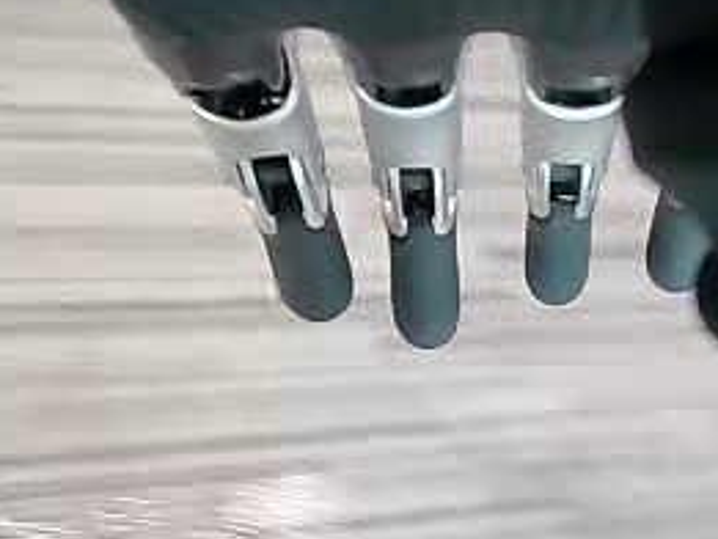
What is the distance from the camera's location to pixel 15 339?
53.1 cm

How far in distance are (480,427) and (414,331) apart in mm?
381

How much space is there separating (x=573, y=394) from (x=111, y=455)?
0.305 metres

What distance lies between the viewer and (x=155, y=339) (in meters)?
0.540

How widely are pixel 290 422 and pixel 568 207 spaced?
1.298 ft

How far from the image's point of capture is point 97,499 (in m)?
0.502

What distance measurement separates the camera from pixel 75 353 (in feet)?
1.745

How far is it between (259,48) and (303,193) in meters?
0.047

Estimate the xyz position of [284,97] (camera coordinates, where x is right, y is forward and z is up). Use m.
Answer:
(-0.010, 0.127, 0.023)

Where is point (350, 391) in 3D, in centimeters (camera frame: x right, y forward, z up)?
(-0.5, 54.2, -8.0)

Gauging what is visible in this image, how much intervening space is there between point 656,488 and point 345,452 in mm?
223

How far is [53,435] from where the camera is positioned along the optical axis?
513 mm

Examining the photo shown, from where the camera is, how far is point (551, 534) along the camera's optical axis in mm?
524

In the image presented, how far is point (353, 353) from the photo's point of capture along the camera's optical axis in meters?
0.552

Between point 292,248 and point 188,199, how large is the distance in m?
0.428

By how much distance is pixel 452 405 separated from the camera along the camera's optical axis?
1.800ft

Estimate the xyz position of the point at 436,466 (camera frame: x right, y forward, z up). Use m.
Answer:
(0.050, 0.531, -0.129)

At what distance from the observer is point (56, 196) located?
0.565m
